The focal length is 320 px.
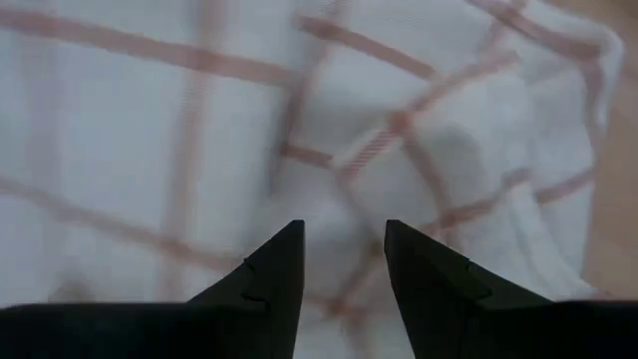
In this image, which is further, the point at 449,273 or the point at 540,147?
the point at 540,147

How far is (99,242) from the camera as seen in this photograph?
136mm

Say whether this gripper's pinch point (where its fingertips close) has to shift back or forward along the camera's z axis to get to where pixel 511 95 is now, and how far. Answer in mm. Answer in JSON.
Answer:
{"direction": "forward", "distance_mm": 33}

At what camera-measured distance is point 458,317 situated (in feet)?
0.20

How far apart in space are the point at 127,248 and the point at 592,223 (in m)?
0.21

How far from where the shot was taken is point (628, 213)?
151mm

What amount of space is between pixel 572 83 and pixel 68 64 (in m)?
0.22

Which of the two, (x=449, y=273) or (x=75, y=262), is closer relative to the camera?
(x=449, y=273)

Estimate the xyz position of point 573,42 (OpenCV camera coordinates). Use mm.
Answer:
(113, -61, 140)

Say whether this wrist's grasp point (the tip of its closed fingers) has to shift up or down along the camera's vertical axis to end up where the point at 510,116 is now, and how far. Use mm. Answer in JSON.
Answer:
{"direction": "up", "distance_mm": 47}

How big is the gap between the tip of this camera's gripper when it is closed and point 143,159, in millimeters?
91

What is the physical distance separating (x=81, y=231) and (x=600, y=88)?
237mm

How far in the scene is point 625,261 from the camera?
0.15 metres

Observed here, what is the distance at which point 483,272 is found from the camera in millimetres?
69

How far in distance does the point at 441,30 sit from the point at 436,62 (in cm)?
1.3

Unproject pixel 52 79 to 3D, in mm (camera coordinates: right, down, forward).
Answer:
(-109, -42, 131)

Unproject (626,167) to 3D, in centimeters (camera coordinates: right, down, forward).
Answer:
(14.4, -0.6, 14.8)

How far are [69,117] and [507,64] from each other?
7.48 inches

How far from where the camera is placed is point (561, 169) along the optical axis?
148 mm

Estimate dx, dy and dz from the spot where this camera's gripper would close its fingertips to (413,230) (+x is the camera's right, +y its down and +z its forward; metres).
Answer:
(0.018, -0.004, -0.015)

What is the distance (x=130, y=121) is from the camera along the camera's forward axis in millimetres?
133

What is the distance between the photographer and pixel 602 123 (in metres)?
0.14

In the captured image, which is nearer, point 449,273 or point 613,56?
point 449,273

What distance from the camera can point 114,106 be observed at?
0.435ft

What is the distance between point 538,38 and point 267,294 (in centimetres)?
15.8
